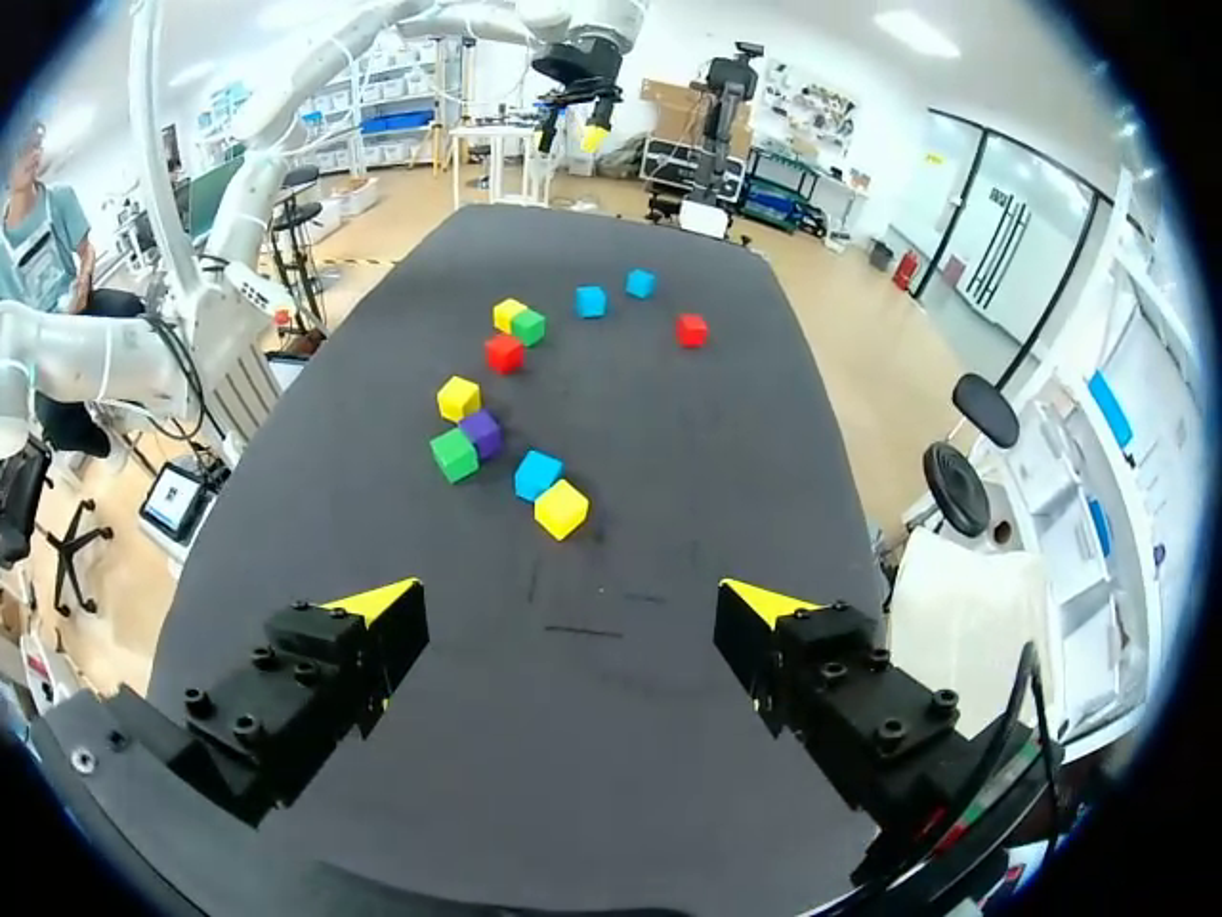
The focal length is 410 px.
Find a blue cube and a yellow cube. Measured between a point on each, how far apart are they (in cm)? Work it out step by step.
Blue cube: pixel (541, 469), depth ~ 32.7 cm
Yellow cube: pixel (562, 507), depth ~ 30.7 cm
Gap in the image plane ~ 3.3 cm
Depth gap = 32.7 - 30.7 = 2.0 cm
Straight-line distance = sqrt(gap in the image plane**2 + depth gap**2) = sqrt(3.3**2 + 2.0**2) = 3.9 cm
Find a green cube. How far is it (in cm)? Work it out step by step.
Position in the image: (455, 457)
Edge pixels: (445, 434), (467, 477)
Span in pixels = sqrt((467 - 445)**2 + (477 - 434)**2) = 48 px
True span ~ 4.1 cm
Depth = focal length * true span / span in pixels = 410 * 4.1 / 48 = 35.0 cm
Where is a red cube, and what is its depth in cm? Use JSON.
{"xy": [506, 354], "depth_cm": 41.3}
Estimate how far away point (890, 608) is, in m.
0.709
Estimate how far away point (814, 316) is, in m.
2.198
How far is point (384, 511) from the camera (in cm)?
31.6
